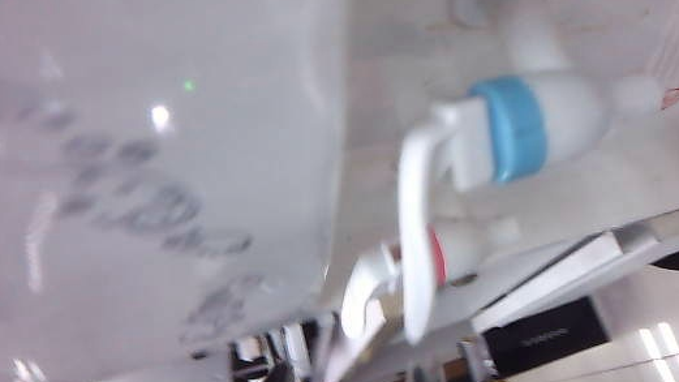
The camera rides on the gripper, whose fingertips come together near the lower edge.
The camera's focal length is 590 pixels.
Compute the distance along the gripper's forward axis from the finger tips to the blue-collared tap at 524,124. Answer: 51 mm
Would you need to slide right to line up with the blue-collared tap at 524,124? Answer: yes
